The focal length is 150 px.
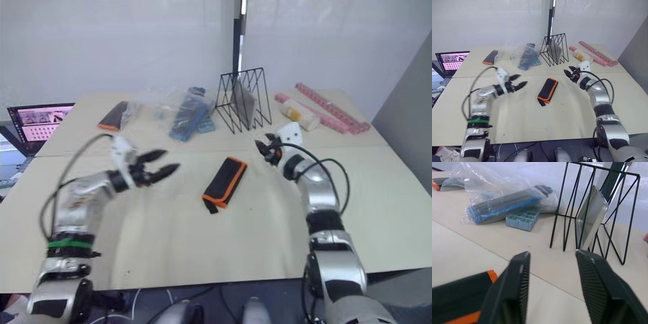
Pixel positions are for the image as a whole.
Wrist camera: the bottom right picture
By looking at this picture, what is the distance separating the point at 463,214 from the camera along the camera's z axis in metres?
0.359

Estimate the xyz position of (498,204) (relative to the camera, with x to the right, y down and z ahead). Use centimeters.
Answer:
(-10.1, -9.2, 35.3)

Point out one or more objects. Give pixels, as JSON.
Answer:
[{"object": "rack", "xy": [611, 235]}]

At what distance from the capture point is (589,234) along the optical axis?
27.2 centimetres

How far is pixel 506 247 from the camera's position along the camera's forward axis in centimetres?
27.4

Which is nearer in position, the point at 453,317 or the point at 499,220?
the point at 453,317

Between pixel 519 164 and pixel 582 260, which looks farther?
pixel 519 164

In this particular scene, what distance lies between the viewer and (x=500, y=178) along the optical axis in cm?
40.3

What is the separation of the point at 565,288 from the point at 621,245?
0.744ft

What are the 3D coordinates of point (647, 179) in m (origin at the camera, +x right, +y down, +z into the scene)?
(0.359, -0.212, 0.481)

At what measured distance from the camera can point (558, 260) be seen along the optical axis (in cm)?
26.6

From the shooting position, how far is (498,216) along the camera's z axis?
34.1 cm

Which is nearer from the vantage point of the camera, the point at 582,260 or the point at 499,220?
the point at 582,260

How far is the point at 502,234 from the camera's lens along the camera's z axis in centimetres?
31.3

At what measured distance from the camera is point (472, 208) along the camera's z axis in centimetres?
34.7

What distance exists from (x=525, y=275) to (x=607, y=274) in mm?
39

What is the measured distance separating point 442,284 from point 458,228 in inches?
6.25

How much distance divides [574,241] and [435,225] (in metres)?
0.297
